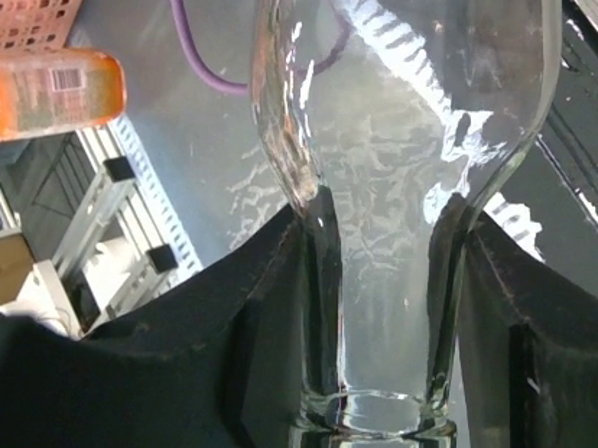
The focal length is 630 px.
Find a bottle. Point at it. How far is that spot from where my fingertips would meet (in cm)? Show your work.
Where the fingertips would meet: at (381, 208), depth ≈ 14.9 cm
Bottle: at (55, 94), depth ≈ 61.4 cm
Ahead = object depth − fingertip depth = 61.4 − 14.9 = 46.5 cm
Right of the fingertips ≈ -33.2 cm
Down from the fingertips ≈ -5.5 cm
Straight-line distance = √(ahead² + right² + down²) = √(46.5² + (-33.2)² + (-5.5)²) = 57.4 cm
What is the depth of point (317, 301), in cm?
11.4
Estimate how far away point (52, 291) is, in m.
0.84
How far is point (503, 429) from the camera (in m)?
0.08
